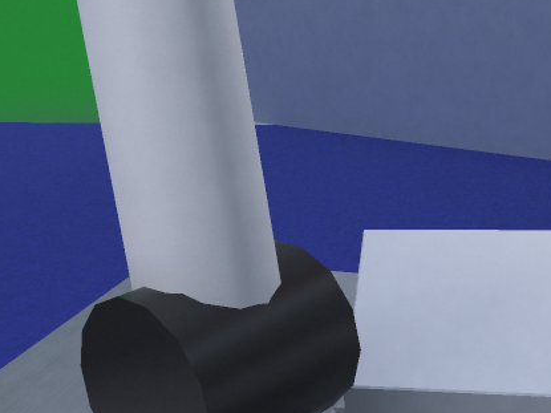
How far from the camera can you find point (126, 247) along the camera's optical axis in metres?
0.29

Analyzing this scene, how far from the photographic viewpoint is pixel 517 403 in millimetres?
329

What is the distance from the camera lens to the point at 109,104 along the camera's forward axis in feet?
0.88

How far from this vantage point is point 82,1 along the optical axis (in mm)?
269

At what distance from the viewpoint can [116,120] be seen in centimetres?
26.9

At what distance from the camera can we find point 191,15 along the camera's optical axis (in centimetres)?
26.0

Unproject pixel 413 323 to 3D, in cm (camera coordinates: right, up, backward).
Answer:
(6.6, -5.6, -39.6)

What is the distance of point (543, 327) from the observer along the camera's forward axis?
38.7 centimetres

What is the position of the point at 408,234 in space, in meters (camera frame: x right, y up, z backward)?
(0.085, -0.018, -0.530)

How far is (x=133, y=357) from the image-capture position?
273 mm

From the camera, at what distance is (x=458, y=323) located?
39.4 cm
